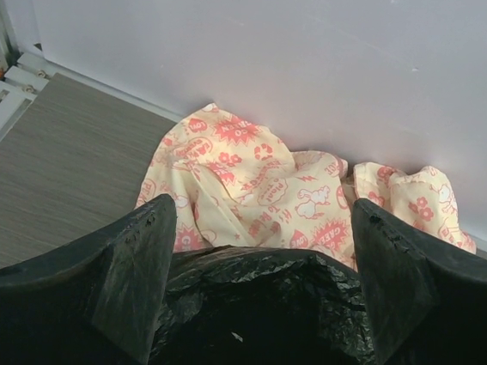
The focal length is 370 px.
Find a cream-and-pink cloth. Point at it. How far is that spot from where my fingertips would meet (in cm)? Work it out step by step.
Where the fingertips would meet: pixel (262, 205), depth ≈ 14.9 cm
Cream-and-pink cloth: pixel (262, 195), depth ≈ 46.4 cm
Ahead = object depth − fingertip depth = 46.4 − 14.9 = 31.5 cm
Right of the fingertips ≈ -0.5 cm
Down from the fingertips ≈ 2.5 cm
Total distance = √(ahead² + right² + down²) = √(31.5² + (-0.5)² + 2.5²) = 31.6 cm
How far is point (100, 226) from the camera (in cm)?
43.6
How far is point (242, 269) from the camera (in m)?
0.206
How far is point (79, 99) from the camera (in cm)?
50.0
